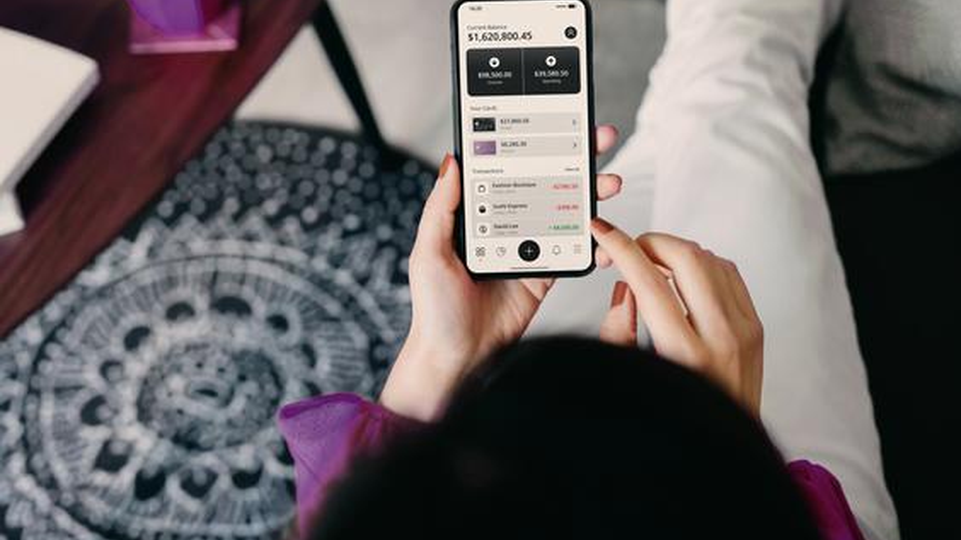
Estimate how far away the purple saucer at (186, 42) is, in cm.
97.0
